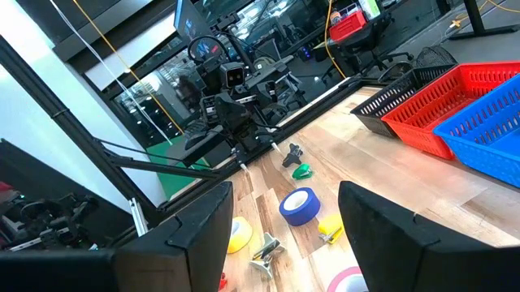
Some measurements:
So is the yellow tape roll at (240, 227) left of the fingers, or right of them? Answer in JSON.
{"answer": "left"}

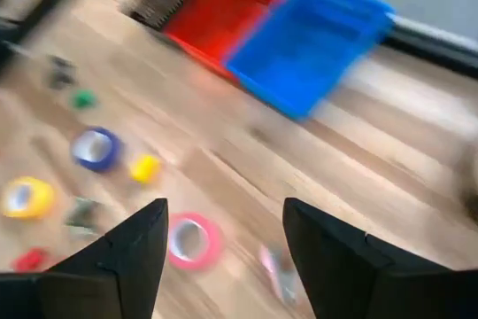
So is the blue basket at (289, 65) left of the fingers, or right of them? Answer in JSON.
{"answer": "right"}

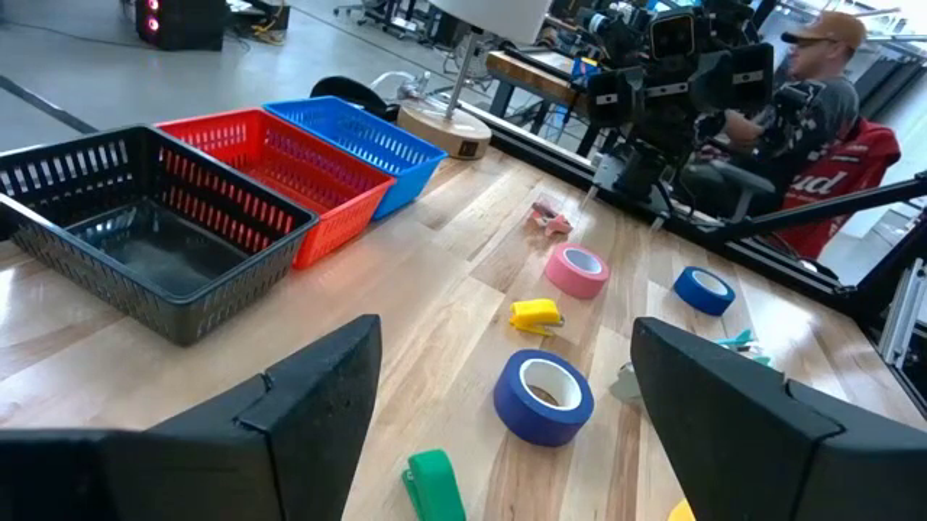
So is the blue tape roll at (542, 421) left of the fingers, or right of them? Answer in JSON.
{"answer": "right"}

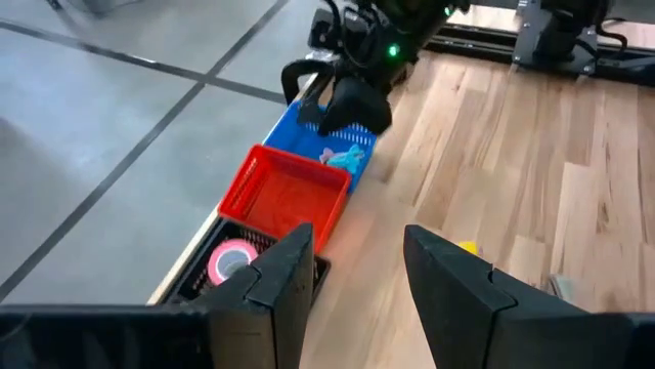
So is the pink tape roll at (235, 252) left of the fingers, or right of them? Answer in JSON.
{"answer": "left"}

